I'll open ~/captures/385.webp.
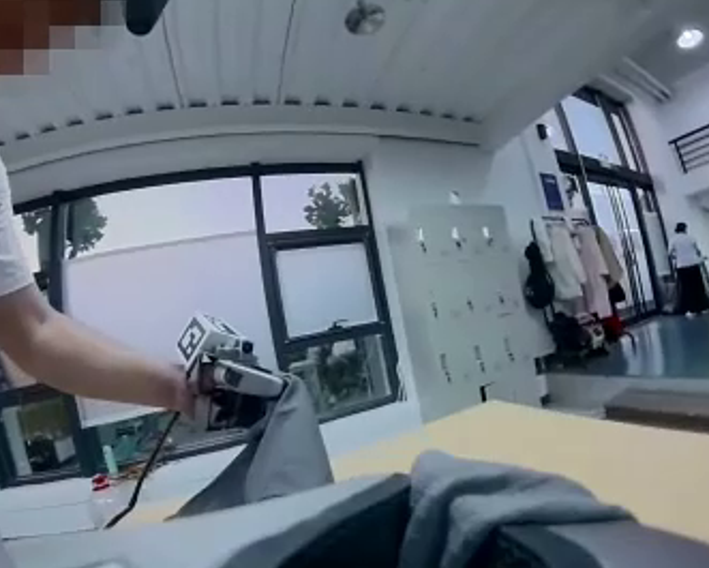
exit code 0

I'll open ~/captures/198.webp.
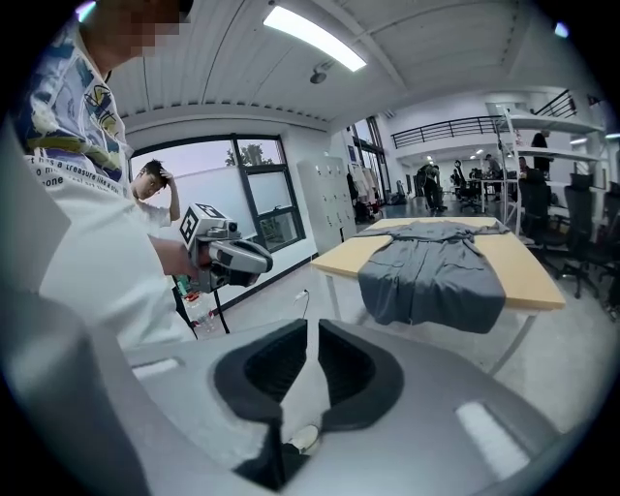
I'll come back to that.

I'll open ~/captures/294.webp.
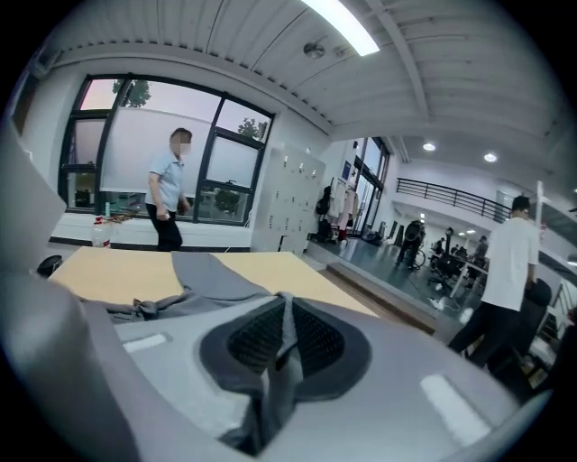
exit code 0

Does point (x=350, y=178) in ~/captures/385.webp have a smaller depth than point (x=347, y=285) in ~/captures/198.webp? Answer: No.
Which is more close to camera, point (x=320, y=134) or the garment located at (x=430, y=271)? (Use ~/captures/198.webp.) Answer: The garment located at (x=430, y=271).
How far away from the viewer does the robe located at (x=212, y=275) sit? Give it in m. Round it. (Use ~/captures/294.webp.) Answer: 0.4 m.
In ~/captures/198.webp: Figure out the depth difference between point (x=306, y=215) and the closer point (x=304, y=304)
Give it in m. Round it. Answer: 1.2 m.
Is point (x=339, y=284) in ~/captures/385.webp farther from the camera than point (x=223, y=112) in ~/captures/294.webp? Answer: Yes.
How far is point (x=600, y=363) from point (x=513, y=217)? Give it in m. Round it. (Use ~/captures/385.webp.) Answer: 1.7 m.
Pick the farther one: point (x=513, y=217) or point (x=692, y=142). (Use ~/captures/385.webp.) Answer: Point (x=692, y=142).
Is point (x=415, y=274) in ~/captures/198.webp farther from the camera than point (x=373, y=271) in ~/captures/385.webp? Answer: No.
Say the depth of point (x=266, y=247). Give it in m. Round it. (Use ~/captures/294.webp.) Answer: 2.1 m.
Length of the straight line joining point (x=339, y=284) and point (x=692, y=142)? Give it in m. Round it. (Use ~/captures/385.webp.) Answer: 7.8 m.
